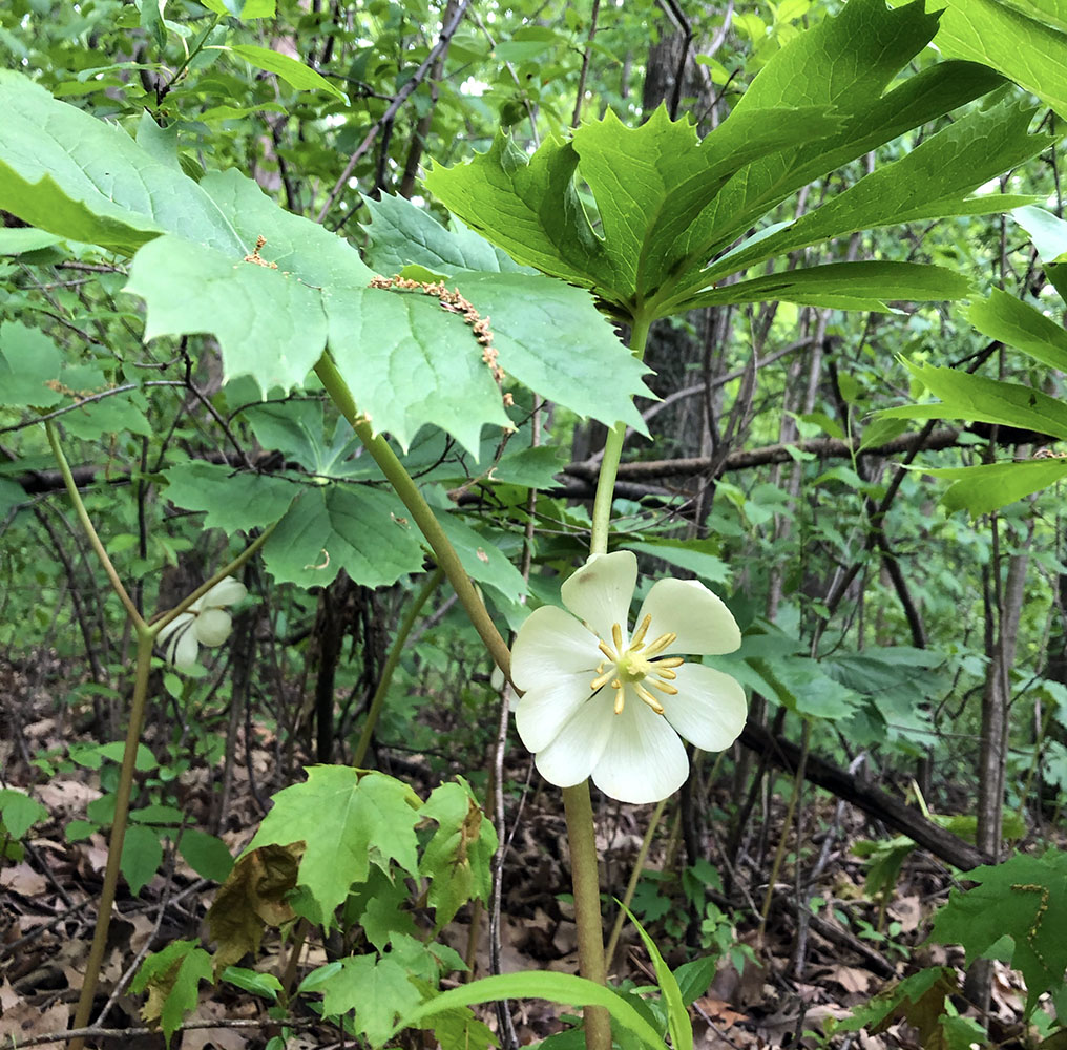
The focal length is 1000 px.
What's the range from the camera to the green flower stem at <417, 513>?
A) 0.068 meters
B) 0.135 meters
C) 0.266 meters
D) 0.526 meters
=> C
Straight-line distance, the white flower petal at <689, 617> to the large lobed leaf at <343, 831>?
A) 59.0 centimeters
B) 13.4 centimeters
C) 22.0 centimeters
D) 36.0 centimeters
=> B
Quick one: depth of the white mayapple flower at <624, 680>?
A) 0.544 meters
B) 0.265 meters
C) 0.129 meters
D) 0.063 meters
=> B
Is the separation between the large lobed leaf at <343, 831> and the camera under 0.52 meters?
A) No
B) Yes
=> B
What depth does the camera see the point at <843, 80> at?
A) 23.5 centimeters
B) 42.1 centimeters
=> A
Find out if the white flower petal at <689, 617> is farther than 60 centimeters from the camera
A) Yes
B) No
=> B
